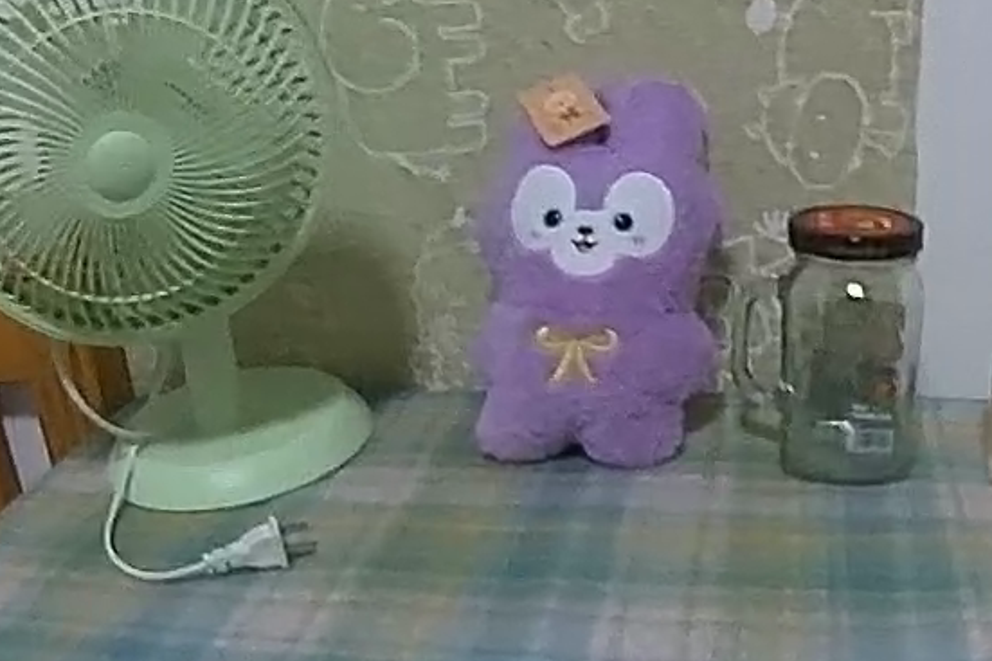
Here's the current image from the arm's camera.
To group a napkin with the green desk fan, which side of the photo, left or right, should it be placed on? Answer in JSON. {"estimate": "left"}
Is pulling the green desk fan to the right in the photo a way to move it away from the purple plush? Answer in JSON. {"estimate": "no"}
